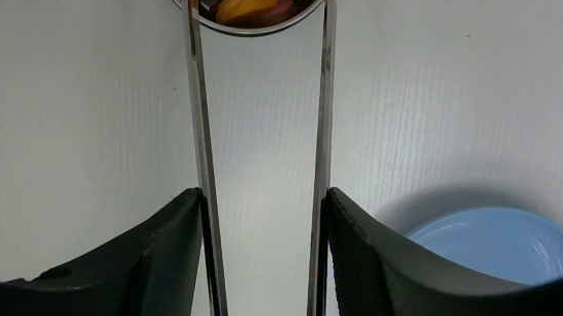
How far are the fingers' ends from the blue plate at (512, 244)? Measure in centimetres. Round it. 29
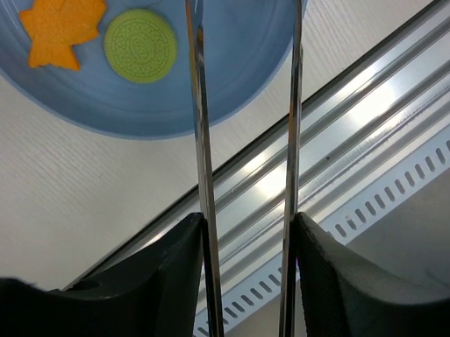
How far are the fingers' ends from the green disc? Measure in centimetres. Round it. 14
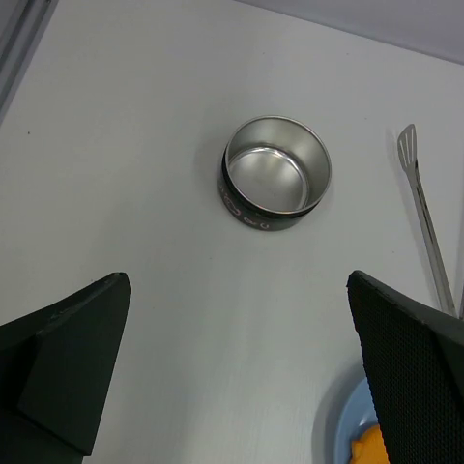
How far are the fingers' ends from the blue plate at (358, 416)? Measure in centimetres. Round it. 32
